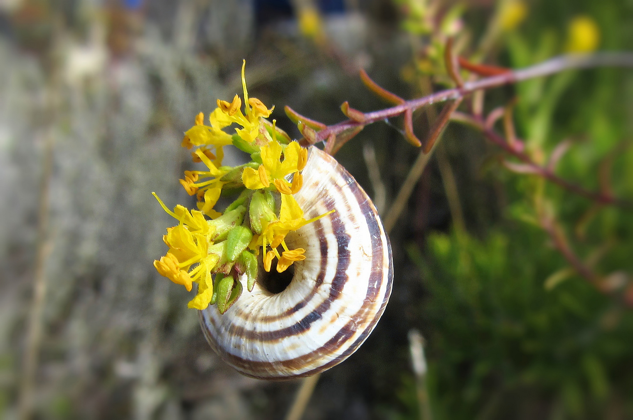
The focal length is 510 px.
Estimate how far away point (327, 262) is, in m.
0.034
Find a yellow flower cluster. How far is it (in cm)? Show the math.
Position in the image: (230, 226)
Edges: (204, 308), (244, 65)
Apparent span = sqrt((244 - 204)**2 + (308 - 65)**2) = 246 px
True span ~ 1.7 cm
Distance = focal length * true span / apparent span = 510 * 1.7 / 246 = 3.5 cm
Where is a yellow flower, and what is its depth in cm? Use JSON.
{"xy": [187, 251], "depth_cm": 3.4}
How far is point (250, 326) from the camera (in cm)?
3.5
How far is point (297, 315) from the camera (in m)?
0.034
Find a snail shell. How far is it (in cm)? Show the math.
Position in the image: (314, 287)
Edges: (259, 378), (365, 194)
Apparent span = sqrt((365 - 259)**2 + (378 - 194)**2) = 212 px
True span ~ 1.4 cm
Distance = focal length * true span / apparent span = 510 * 1.4 / 212 = 3.4 cm
